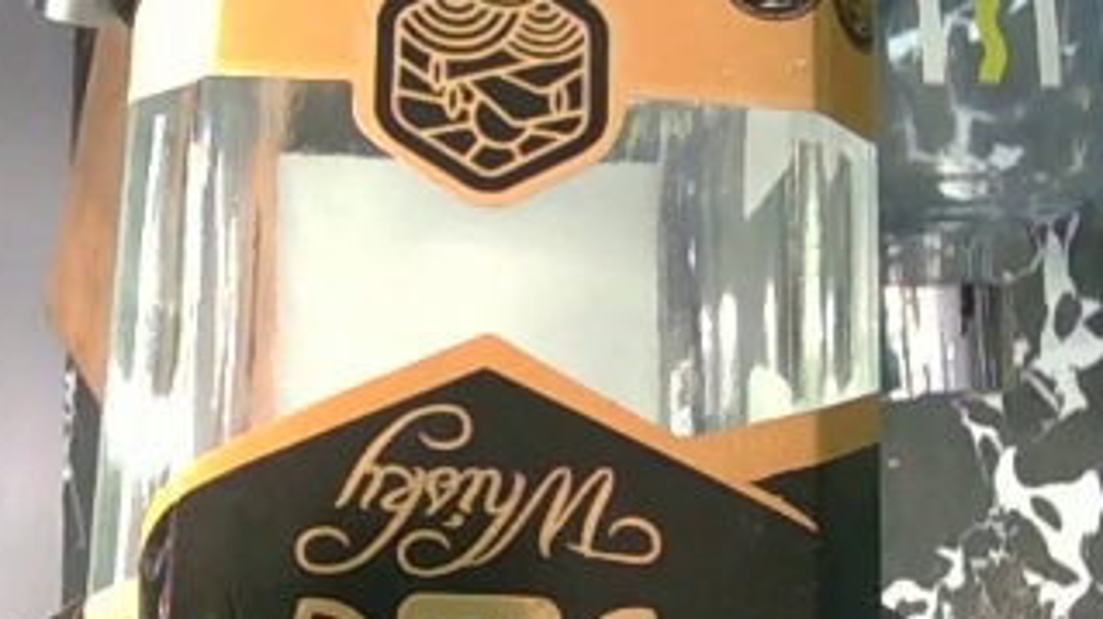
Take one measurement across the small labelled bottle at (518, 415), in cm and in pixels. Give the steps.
Actual size ≈ 6.0 cm
Endpoints: (106, 399), (877, 429)
Apparent size = √((877 - 106)² + (429 - 399)²) = 772 px
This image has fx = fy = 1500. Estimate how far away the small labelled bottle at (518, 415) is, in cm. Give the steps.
Depth = focal length × actual size / apparent size = 1500 × 6.0 / 772 = 11.7 cm
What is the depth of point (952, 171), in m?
0.27
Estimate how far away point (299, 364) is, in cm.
11.2
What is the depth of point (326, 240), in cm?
11.4
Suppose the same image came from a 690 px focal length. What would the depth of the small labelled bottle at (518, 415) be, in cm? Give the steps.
Depth = focal length × actual size / apparent size = 690 × 6.0 / 772 = 5.4 cm
